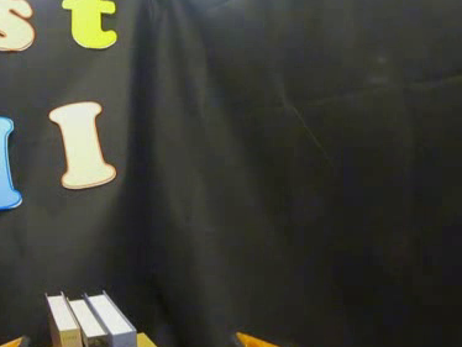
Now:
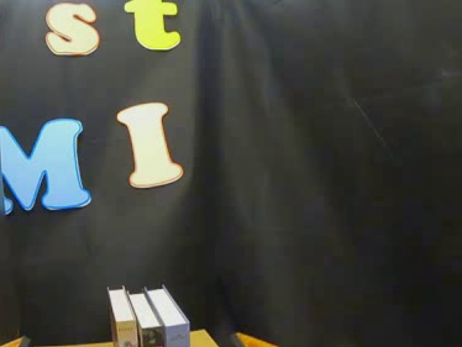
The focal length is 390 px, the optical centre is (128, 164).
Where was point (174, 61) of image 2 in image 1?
[110, 60]
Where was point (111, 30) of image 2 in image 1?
[47, 26]
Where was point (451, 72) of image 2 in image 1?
[396, 79]
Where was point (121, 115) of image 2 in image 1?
[54, 114]
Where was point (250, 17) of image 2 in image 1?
[188, 19]
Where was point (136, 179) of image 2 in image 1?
[68, 180]
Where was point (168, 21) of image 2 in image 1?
[106, 20]
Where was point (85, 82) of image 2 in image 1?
[18, 79]
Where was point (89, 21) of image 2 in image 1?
[25, 17]
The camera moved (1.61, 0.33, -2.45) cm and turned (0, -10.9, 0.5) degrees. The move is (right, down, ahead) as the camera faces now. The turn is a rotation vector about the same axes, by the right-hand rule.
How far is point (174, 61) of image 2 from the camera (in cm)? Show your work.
Match in image 1: (110, 60)
Lens distortion: too large to triangulate
Estimated depth ≈ 123.2 cm
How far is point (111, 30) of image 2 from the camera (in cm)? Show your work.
Match in image 1: (47, 26)
Lens distortion: too large to triangulate
Estimated depth ≈ 121.4 cm
